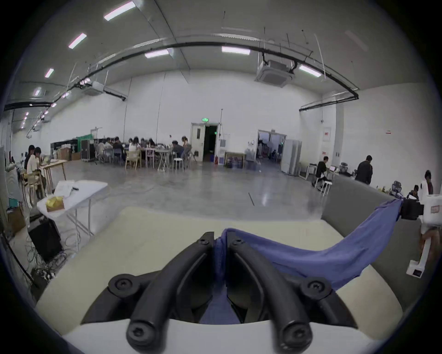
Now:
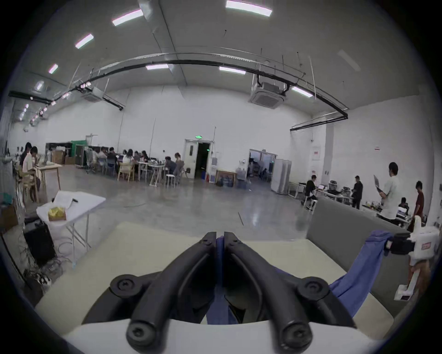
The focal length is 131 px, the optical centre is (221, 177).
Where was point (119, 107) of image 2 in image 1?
[122, 97]
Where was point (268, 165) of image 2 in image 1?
[277, 147]
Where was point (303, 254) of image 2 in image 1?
[319, 236]
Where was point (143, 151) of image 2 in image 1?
[150, 139]
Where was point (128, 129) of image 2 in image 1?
[132, 117]
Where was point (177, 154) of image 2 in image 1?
[184, 138]
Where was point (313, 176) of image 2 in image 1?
[325, 157]
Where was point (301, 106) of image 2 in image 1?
[311, 86]
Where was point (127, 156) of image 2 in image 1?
[133, 144]
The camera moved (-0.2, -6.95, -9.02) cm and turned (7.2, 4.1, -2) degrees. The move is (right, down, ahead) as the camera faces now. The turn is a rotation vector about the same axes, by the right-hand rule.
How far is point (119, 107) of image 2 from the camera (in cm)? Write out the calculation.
Match in image 1: (122, 97)
Lens distortion: too large to triangulate
Depth ~ 567.2 cm
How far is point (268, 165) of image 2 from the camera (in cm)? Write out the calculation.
Match in image 1: (277, 147)
Lens distortion: too large to triangulate
Depth ~ 809.4 cm
